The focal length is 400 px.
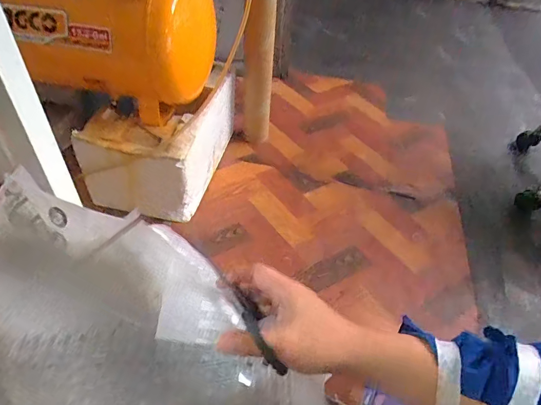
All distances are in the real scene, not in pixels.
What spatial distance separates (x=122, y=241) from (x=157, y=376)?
145mm

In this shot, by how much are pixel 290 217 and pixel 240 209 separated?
0.145 meters

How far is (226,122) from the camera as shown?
1.194m

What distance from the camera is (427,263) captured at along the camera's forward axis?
101.1cm

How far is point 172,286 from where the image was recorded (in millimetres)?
364

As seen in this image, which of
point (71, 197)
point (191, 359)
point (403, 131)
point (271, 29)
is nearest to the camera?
point (191, 359)

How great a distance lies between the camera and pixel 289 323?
0.352 meters

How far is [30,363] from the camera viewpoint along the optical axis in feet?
1.383

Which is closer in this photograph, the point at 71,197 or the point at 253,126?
the point at 71,197

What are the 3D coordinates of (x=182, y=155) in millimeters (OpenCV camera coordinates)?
(-201, -108, 902)

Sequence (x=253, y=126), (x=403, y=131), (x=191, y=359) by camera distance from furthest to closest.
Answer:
1. (x=403, y=131)
2. (x=253, y=126)
3. (x=191, y=359)

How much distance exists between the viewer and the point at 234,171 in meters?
1.211

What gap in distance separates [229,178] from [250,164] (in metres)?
0.084

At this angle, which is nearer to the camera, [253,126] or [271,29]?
[271,29]

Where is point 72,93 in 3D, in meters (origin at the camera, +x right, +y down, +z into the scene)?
(-0.508, -0.279, 1.014)

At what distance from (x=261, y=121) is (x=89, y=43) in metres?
0.600

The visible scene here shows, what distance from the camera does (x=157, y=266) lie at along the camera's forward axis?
1.326 feet

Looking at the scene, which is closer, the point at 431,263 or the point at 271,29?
the point at 431,263

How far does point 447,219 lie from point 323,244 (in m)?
0.401

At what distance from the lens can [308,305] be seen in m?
0.363

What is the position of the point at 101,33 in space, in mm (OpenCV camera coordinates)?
(-342, -344, 802)

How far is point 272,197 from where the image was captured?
1.138m

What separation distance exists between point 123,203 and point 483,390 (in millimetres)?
930
